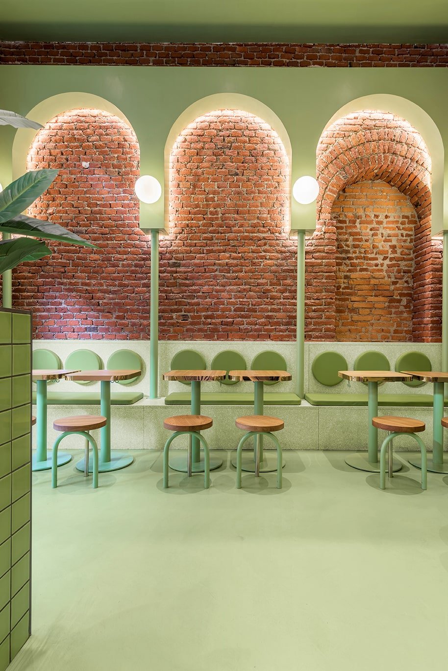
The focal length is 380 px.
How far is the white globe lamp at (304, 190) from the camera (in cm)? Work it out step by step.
Edges: (305, 175), (305, 205)
Physical size ≈ 32.0 cm
Size in the image = 205 - 175 = 30 px
Distance from the camera = focal length · physical size / size in the image = 380 · 32.0 / 30 = 405.3 cm
